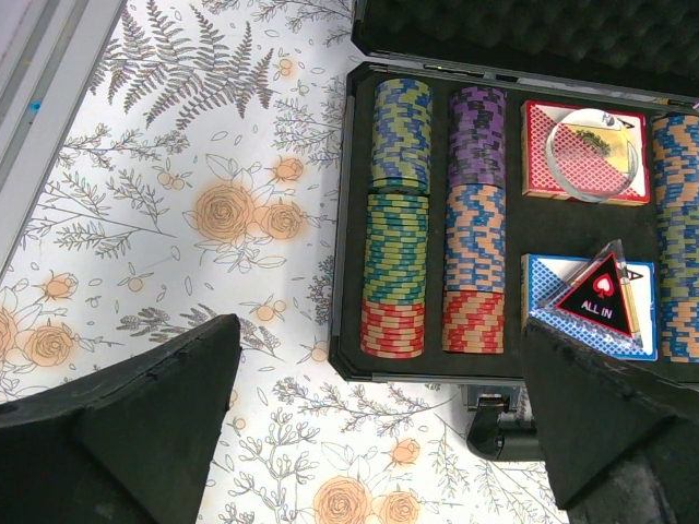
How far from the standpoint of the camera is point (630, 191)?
30.7 centimetres

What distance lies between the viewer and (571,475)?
10.2 cm

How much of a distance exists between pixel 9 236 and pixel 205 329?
0.29 metres

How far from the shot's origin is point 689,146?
12.18 inches

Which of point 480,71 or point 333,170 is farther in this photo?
point 333,170

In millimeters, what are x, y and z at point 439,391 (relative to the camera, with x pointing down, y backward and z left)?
(94, -337, -66)

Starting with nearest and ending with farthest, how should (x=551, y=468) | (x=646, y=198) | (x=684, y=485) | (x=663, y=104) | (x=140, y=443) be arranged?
(x=684, y=485) < (x=140, y=443) < (x=551, y=468) < (x=646, y=198) < (x=663, y=104)

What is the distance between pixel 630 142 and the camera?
30.9 centimetres

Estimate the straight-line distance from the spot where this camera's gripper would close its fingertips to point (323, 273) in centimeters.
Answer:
19.6

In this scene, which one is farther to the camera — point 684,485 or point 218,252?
point 218,252

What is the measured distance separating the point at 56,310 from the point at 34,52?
0.21m

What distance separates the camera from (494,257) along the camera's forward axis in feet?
0.93

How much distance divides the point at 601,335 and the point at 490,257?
88mm

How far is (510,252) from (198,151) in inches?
9.10

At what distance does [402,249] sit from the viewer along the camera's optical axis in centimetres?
28.1

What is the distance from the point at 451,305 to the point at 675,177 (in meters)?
0.19

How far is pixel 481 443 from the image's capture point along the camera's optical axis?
31.1cm

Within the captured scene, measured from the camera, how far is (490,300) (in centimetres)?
27.9

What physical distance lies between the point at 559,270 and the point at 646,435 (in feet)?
0.78

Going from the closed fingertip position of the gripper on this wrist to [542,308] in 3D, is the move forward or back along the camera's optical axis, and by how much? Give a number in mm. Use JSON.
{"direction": "forward", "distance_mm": 138}

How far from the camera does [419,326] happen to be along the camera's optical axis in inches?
11.01

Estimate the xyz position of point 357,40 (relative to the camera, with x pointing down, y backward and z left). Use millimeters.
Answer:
(-141, -299, -6)

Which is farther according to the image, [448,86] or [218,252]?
[218,252]

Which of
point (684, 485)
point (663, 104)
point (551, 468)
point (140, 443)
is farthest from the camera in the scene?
point (663, 104)

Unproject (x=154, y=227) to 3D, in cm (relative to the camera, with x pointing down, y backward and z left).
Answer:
(-2.4, -33.6, 13.5)

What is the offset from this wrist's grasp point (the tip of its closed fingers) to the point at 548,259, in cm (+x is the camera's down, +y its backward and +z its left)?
(-2.2, -14.5, -12.0)

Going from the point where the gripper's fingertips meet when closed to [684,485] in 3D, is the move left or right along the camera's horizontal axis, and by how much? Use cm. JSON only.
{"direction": "right", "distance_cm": 3.9}
